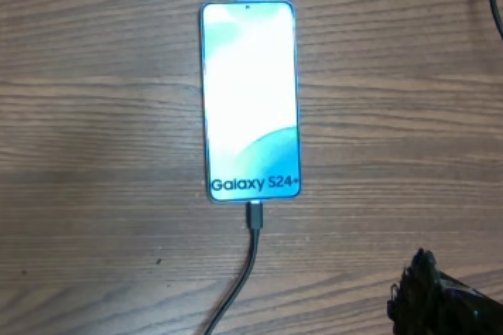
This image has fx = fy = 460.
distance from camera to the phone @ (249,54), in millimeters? 363 mm
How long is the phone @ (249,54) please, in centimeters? 15.6 cm
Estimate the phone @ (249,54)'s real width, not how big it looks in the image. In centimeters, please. 7.4 cm
